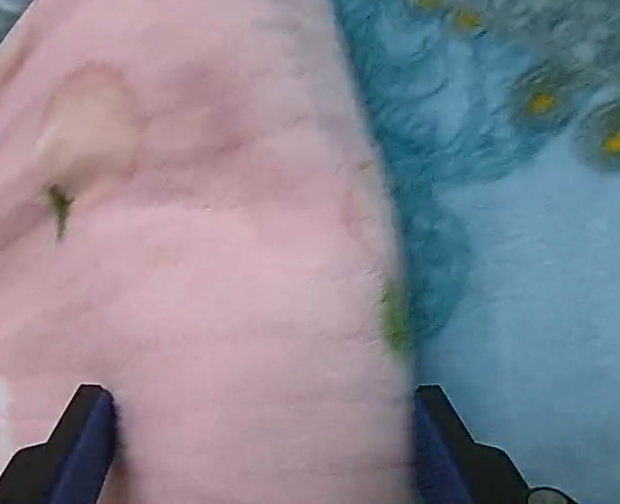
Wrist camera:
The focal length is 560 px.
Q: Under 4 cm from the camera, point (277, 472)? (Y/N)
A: N.
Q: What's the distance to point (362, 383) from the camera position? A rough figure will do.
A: Around 10 cm.
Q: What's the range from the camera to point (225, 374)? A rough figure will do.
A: Around 11 cm.
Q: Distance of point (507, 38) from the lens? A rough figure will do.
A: Around 15 cm.
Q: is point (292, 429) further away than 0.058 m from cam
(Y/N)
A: Y.
